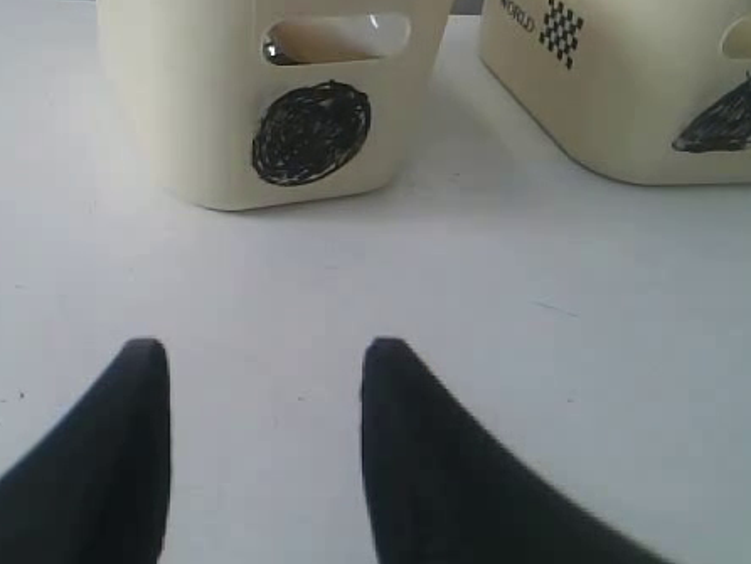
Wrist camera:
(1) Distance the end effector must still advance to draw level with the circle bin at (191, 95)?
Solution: 29.6 cm
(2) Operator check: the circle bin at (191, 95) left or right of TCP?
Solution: left
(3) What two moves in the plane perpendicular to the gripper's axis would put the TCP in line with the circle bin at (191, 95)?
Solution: left by 3.3 cm, then down by 3.4 cm
